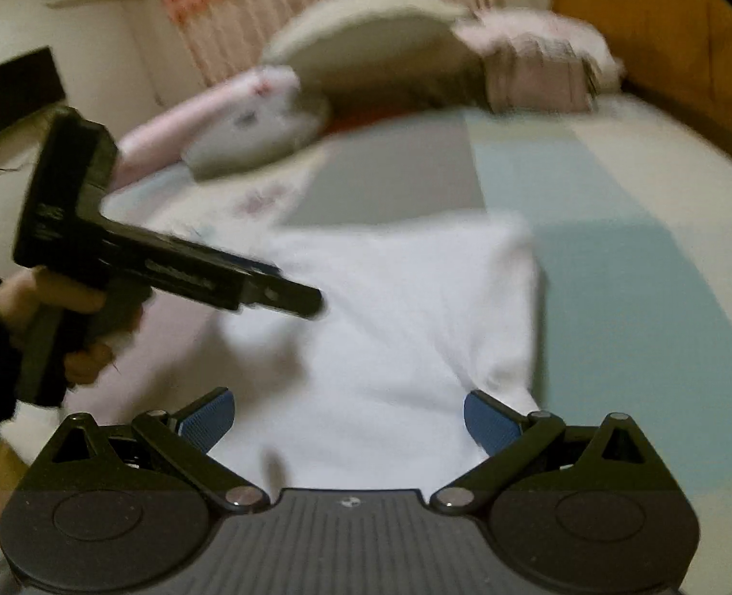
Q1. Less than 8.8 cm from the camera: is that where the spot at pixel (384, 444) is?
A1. No

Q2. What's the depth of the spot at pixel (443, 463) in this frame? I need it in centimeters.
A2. 14.2 cm

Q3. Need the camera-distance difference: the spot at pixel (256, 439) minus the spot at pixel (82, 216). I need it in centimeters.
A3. 4.4 cm

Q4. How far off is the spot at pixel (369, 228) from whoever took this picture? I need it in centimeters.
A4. 34.4 cm

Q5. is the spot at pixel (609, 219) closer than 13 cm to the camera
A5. No

